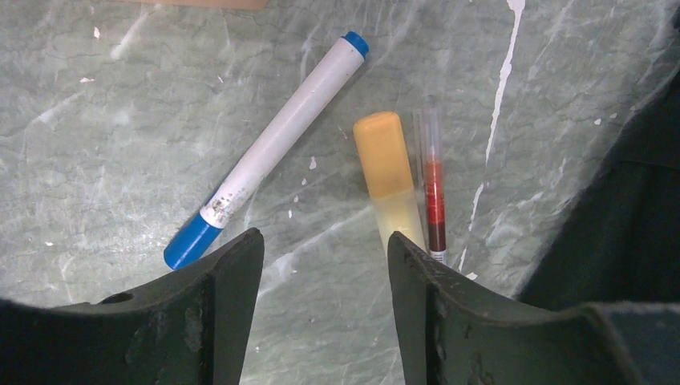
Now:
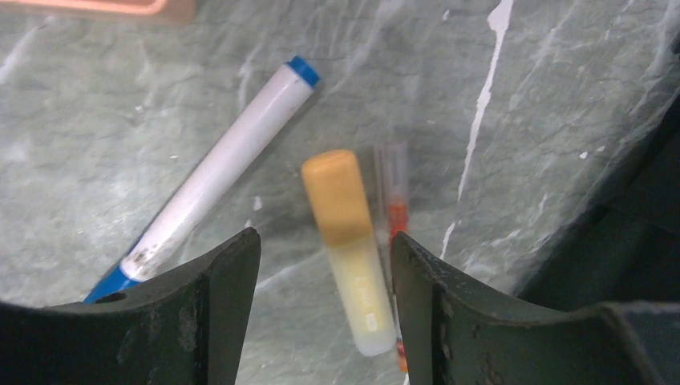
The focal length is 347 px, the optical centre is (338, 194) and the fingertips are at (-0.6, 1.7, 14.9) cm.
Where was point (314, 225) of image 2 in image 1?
[362, 182]
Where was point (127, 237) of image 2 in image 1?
[204, 191]
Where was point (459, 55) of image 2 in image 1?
[483, 32]
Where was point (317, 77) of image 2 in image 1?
[368, 48]
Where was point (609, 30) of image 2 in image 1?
[613, 8]
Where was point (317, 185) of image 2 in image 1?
[367, 142]
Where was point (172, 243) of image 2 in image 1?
[244, 193]
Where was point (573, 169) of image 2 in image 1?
[589, 135]
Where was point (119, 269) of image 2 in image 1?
[200, 216]
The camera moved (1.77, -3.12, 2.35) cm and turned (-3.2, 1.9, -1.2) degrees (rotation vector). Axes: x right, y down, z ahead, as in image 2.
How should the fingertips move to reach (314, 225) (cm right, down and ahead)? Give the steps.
In image 1: (362, 182)
Lens distortion: small
With the camera's turn undone = (362, 182) rotated by (3.2, -1.9, 1.2) degrees = (351, 163)
Shift in y = 163 - 225 = -62 px
Pixels from centre = 163 - 194 = -31 px
Depth = (focal length × move down - pixels from centre × move ahead) / shift = (347 × (-3.12) - (-31) × 2.35) / (-62) = (-1082.64 - (-72.85)) / (-62) = -1009.79 / (-62) = 16.3 cm
Right of the camera = (x - centre x) × depth / focal length = (314 - 338) × 16.3 / 347 = -1.1 cm
Down from the camera = (y - centre y) × depth / focal length = (225 - 194) × 16.3 / 347 = 1.5 cm
Offset = (right, down, depth) - fingertips = (-1.1, 1.5, 16.3) - (-0.6, 1.7, 14.9) = (-0.5, -0.2, 1.4) cm
Between the fingers? maybe
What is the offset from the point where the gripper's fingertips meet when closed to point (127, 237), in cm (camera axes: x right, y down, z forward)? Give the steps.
In image 1: (204, 191)
Lens distortion: small
With the camera's turn undone = (204, 191) rotated by (3.2, -1.9, 1.2) degrees = (191, 168)
Shift in y = 168 - 237 = -69 px
Pixels from centre = 168 - 194 = -26 px
Depth = (focal length × move down - pixels from centre × move ahead) / shift = (347 × (-3.12) - (-26) × 2.35) / (-69) = (-1082.64 - (-61.1)) / (-69) = -1021.54 / (-69) = 14.8 cm
Right of the camera = (x - centre x) × depth / focal length = (127 - 338) × 14.8 / 347 = -9.0 cm
Down from the camera = (y - centre y) × depth / focal length = (237 - 194) × 14.8 / 347 = 1.8 cm
Offset = (right, down, depth) - fingertips = (-9.0, 1.8, 14.8) - (-0.6, 1.7, 14.9) = (-8.4, 0.1, -0.1) cm
Between the fingers? no
